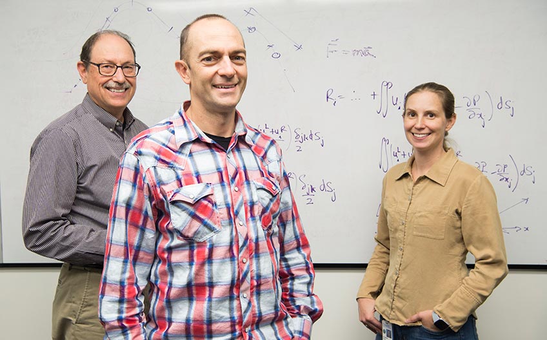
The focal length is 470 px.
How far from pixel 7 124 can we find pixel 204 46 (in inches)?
61.9

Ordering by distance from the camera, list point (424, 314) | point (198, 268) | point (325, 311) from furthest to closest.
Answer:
1. point (325, 311)
2. point (424, 314)
3. point (198, 268)

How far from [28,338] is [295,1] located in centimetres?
208

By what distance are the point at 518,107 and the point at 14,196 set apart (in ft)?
7.81

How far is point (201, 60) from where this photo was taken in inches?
44.9

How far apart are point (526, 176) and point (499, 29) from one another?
0.67 metres

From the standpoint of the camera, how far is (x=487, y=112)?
2.12m

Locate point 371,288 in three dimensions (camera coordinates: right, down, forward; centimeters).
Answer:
(39, 47, 187)

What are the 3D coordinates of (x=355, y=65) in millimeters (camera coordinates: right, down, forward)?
(378, -482, 2168)

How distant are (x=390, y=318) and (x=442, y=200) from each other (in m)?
0.46

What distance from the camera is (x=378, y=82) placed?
2162mm

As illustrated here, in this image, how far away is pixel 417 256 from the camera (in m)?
1.65

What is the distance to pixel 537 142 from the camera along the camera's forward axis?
211 cm

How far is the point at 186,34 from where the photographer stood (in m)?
1.19

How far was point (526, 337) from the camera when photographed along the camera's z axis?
2.18 meters

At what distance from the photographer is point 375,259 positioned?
75.2 inches

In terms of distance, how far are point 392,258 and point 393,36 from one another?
1024 mm

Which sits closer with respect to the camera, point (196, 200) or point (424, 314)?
point (196, 200)

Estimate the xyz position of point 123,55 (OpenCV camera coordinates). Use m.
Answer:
(-0.52, -0.39, 1.62)

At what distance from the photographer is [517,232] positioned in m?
2.14

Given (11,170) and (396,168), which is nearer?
(396,168)

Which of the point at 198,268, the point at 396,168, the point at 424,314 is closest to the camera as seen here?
the point at 198,268

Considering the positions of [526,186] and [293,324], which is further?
[526,186]
